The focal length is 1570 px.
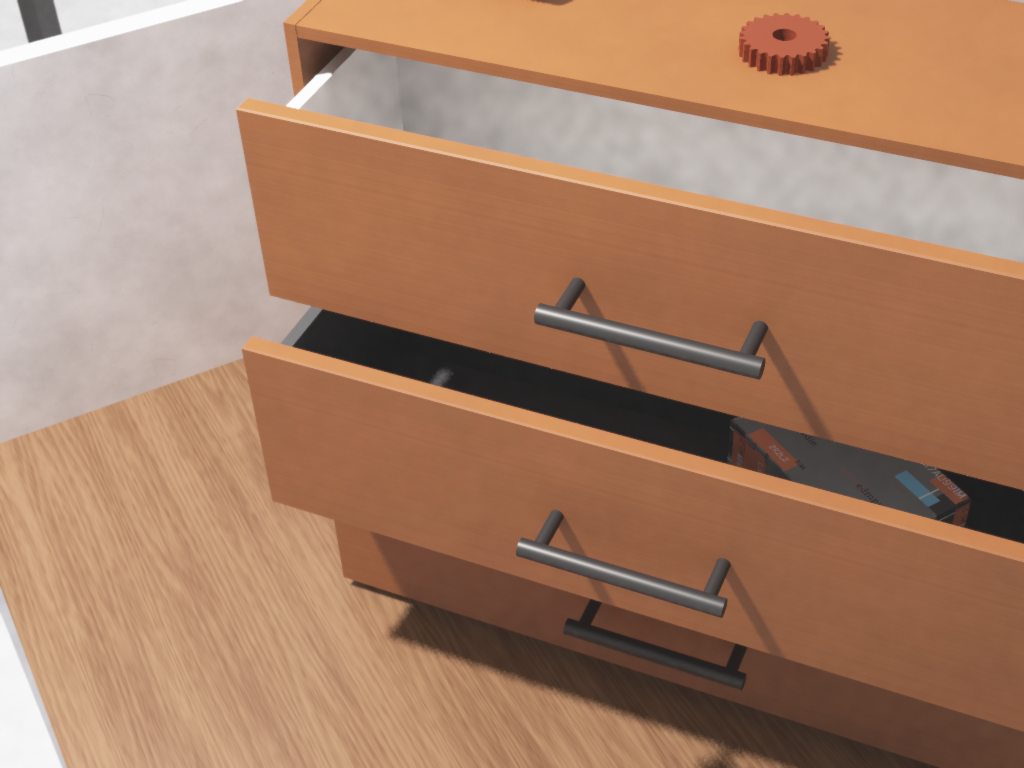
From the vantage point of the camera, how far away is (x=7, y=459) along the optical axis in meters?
1.241

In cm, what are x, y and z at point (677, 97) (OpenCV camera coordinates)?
(8.5, -14.7, 80.6)

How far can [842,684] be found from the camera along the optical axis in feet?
3.192

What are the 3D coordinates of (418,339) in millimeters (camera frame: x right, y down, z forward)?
(-64, -31, 1076)

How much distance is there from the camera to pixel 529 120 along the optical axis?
0.962 metres

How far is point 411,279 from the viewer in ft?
2.827

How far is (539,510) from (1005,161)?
314 millimetres

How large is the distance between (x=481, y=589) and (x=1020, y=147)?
0.478 m

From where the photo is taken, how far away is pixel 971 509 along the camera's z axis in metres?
0.958

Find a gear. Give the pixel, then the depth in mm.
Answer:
(783, 44), 820 mm

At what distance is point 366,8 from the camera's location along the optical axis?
889mm

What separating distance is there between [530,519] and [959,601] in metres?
0.241

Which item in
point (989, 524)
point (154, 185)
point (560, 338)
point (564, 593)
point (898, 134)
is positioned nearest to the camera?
point (898, 134)

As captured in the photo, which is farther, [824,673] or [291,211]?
[824,673]

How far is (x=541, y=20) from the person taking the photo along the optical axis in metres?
0.871

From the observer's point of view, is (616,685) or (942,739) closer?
(942,739)

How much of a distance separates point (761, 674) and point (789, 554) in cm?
19.9

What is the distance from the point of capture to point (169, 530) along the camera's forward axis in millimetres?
1177
